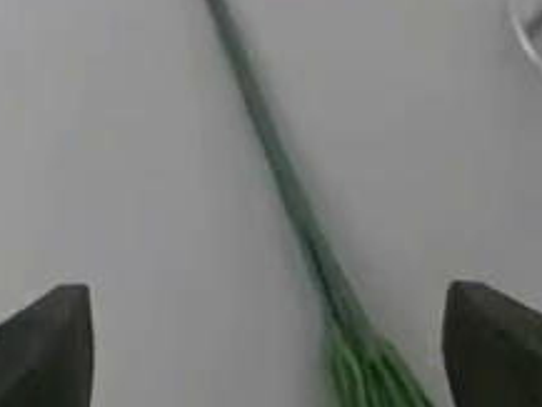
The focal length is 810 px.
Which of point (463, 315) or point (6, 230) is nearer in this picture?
point (463, 315)

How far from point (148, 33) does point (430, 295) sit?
0.353ft

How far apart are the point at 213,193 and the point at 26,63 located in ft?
0.215

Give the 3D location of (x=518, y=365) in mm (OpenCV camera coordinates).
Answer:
(26, 17, 88)

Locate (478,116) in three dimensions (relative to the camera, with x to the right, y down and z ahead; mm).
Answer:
(58, -25, 237)

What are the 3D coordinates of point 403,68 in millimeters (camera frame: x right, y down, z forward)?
(38, -39, 240)

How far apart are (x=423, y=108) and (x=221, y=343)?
0.090 meters

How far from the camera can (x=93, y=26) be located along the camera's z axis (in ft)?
0.756

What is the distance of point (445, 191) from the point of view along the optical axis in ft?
0.745

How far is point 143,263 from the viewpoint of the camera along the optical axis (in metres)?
0.207

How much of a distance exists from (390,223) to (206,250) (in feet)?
0.166

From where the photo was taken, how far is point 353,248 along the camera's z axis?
0.712 feet

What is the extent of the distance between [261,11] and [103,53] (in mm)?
49

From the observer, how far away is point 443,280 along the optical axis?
21.7cm

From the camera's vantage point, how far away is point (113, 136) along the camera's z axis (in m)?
0.219

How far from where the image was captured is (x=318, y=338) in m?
0.207

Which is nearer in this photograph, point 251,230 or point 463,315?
point 463,315

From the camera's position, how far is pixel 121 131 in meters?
0.220

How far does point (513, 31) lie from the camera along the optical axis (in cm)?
25.0

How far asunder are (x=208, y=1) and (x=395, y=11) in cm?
5.7

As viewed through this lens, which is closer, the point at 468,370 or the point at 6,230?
the point at 468,370
